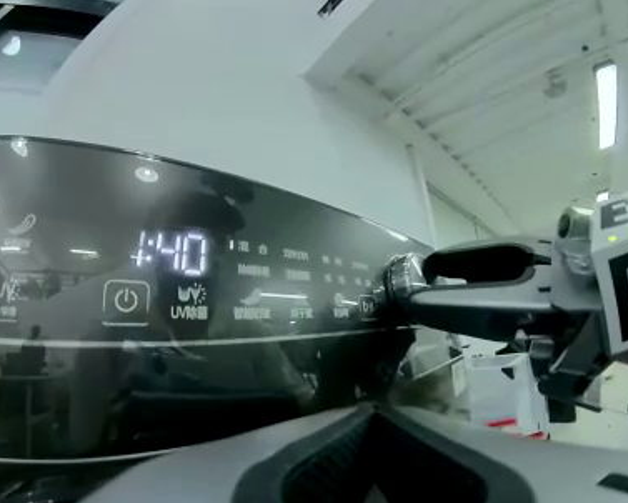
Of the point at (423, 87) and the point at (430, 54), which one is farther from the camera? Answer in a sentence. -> The point at (423, 87) is farther.
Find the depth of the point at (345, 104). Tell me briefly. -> Roughly 1.76 m.
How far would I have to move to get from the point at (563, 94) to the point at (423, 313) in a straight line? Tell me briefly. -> Around 3.08 m, point to point.
